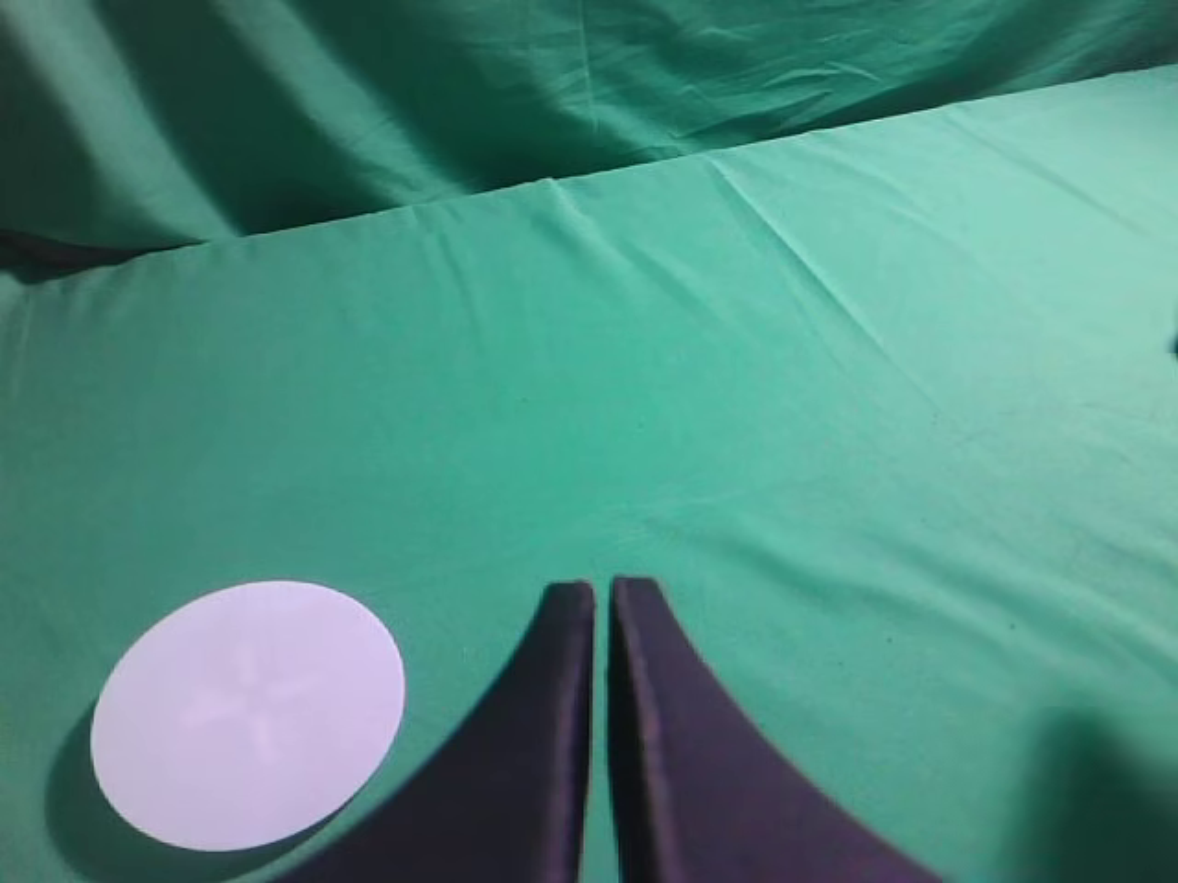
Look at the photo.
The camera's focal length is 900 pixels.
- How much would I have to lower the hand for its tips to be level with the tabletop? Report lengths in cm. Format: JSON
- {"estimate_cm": 23.0}
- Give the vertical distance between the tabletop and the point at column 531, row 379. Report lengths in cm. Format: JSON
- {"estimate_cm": 0.0}
